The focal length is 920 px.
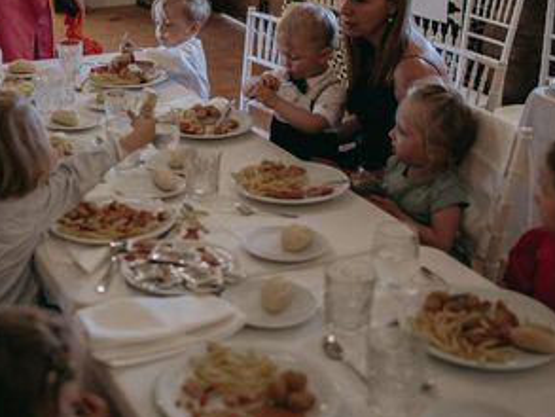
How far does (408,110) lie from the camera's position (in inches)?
83.1

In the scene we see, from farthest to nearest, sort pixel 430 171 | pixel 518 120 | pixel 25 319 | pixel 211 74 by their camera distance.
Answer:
1. pixel 211 74
2. pixel 518 120
3. pixel 430 171
4. pixel 25 319

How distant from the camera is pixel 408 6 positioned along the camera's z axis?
2.53 m

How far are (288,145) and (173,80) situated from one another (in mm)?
564

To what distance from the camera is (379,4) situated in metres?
2.52

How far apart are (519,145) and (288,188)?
0.50 m

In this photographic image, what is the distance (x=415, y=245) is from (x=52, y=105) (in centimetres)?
137

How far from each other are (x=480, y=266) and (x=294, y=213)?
43 cm

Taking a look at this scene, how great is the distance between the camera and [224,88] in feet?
18.6

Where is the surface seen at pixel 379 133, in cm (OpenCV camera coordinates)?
(29, -21, 262)

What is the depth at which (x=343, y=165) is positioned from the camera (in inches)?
107

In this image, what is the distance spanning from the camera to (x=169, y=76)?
3066 mm

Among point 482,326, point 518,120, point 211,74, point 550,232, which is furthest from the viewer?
point 211,74

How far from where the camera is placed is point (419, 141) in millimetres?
2106

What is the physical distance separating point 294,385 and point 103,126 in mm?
1414

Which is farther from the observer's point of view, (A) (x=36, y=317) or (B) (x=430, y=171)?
(B) (x=430, y=171)

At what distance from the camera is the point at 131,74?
2953 mm

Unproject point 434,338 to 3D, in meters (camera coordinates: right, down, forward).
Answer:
(0.24, 0.20, 1.48)

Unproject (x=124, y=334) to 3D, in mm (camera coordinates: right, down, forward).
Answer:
(-240, 195, 1451)

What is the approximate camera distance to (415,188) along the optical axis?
86.5 inches

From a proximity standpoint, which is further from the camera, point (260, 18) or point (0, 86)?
point (260, 18)

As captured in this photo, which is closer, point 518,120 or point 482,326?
point 482,326

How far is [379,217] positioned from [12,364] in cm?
99
